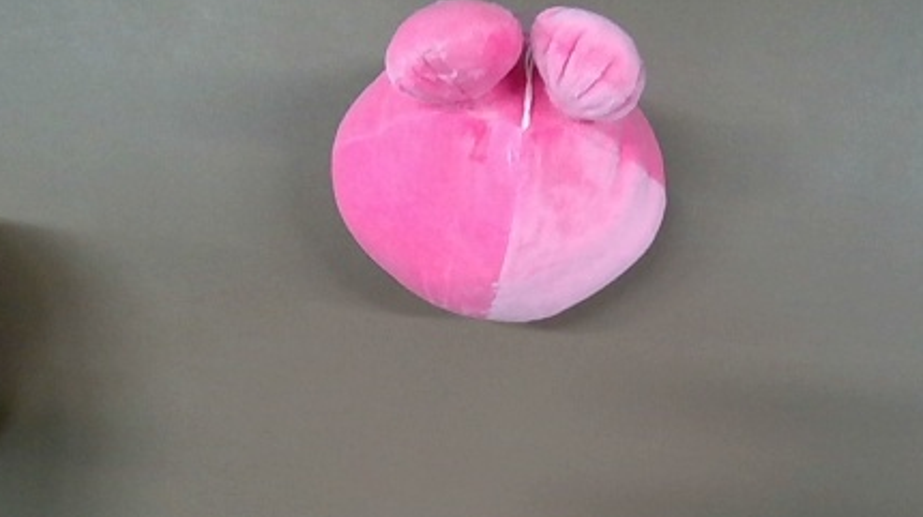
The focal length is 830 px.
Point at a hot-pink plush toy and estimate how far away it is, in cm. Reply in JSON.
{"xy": [496, 161], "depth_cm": 39.2}
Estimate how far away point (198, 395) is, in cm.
56.9
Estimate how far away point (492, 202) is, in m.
0.401
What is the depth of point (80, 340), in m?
0.559
